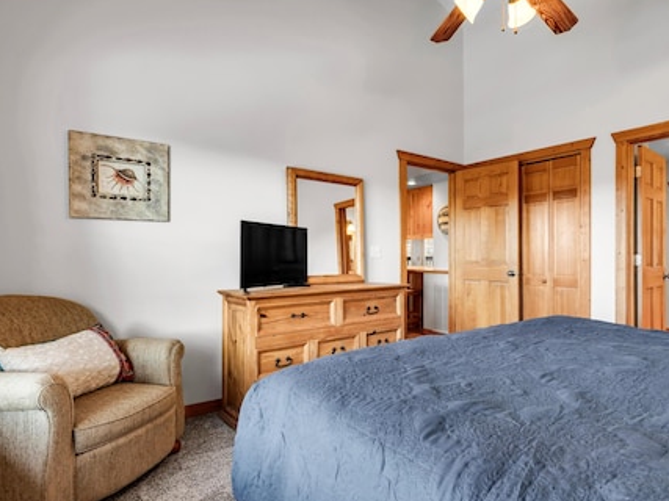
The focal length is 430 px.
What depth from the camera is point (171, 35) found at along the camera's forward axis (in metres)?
3.13

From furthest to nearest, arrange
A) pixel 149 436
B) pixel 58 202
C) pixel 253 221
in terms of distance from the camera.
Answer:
pixel 253 221
pixel 58 202
pixel 149 436

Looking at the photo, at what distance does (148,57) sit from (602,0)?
3627 millimetres

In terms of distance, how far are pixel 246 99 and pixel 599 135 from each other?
9.58 feet

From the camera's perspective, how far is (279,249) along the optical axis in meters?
3.27

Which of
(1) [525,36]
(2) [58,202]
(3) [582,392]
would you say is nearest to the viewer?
(3) [582,392]

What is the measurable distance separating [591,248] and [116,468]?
3.64m

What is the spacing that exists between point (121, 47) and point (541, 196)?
368 cm

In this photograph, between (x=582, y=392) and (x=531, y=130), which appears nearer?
(x=582, y=392)

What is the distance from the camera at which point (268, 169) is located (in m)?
3.44

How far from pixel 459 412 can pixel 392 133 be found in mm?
3429

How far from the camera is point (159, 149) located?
3065mm

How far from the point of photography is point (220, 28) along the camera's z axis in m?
3.28

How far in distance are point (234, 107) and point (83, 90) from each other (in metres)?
0.90

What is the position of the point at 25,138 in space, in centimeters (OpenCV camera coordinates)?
(-172, -64, 275)

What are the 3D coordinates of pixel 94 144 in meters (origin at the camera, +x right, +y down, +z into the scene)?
(-1.43, -0.65, 2.89)

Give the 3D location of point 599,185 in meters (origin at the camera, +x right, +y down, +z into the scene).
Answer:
(2.30, -0.56, 3.43)

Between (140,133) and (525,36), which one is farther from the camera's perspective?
(525,36)

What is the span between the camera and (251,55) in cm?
339

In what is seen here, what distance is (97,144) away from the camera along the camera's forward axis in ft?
9.50

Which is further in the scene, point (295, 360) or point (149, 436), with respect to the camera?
point (295, 360)

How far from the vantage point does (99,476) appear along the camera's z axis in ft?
6.63

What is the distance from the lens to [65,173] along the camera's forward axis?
2.82 meters
